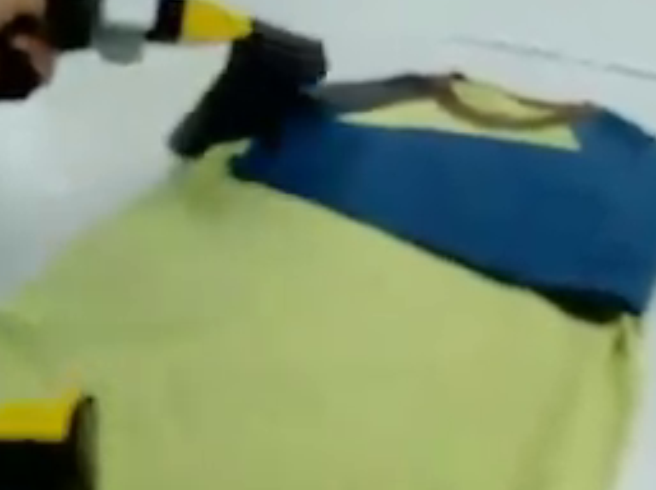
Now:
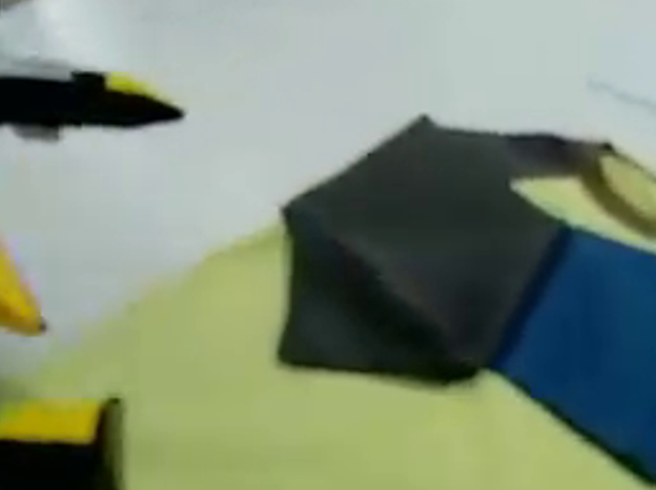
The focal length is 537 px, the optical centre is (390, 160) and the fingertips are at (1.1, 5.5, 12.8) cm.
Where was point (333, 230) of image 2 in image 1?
[235, 162]
